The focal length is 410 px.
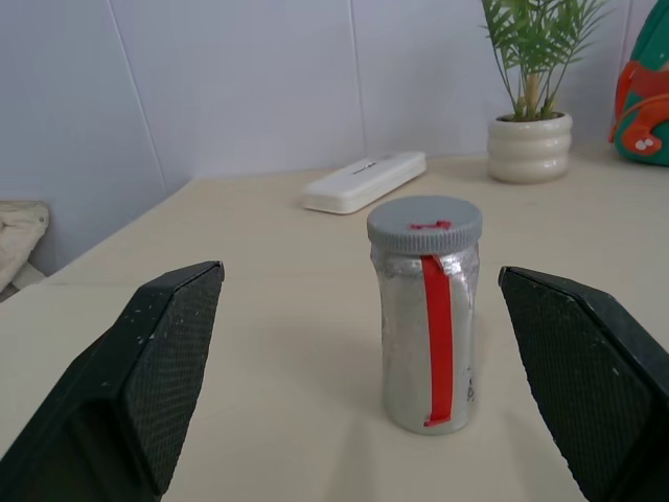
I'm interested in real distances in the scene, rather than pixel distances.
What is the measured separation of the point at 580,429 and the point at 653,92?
626 millimetres

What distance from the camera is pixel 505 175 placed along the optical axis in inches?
22.33

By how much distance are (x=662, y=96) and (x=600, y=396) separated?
2.037 feet

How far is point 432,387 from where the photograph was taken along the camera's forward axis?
19.8 cm

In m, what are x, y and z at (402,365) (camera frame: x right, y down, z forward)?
(0.035, 0.056, 0.202)

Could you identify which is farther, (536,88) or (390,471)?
(536,88)

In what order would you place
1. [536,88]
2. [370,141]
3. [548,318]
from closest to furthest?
[548,318], [536,88], [370,141]

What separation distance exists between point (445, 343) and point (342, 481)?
80mm

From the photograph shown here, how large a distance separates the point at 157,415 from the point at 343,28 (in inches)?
29.43

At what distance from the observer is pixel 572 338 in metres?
0.07

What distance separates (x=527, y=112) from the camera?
556 millimetres

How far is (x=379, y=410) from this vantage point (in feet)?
0.74

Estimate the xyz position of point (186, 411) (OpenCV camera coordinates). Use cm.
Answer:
(-2.8, 3.0, 7.7)

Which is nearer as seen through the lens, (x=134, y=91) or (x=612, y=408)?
(x=612, y=408)

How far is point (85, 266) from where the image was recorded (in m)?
0.50

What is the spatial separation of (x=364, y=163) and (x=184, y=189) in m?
0.37

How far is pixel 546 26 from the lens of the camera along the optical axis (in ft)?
1.57

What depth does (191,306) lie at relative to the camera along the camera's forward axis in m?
0.08

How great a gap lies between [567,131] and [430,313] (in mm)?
460

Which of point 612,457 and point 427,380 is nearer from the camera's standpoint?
point 612,457

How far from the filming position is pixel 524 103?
556mm

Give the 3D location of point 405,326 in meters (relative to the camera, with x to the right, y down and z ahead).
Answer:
(0.034, 0.036, 0.194)

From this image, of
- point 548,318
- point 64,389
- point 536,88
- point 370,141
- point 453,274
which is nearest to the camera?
point 64,389
